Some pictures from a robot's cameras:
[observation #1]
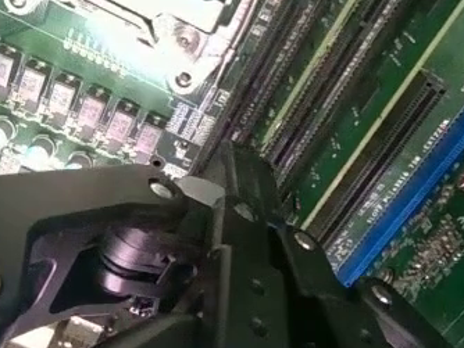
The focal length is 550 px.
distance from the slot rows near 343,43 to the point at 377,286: 79 millimetres
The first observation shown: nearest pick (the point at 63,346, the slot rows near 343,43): the slot rows near 343,43
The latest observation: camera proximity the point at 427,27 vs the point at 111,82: the point at 427,27
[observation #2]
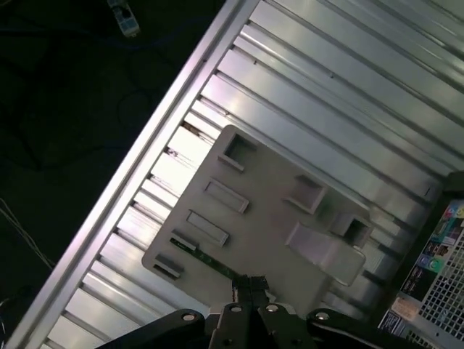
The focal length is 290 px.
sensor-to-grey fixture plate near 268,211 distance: 358 millimetres
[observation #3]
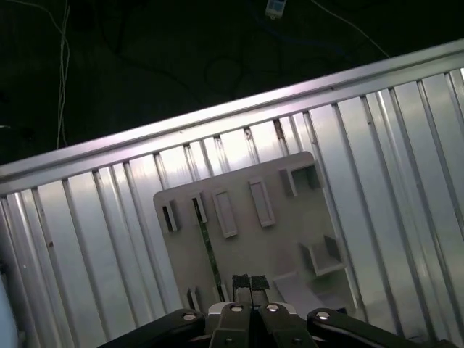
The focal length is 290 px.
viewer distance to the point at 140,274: 359 millimetres
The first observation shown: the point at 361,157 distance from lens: 186 millimetres
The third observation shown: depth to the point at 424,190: 371 millimetres
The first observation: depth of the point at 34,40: 173 millimetres
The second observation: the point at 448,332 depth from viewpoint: 268 millimetres
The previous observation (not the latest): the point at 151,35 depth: 1197 millimetres
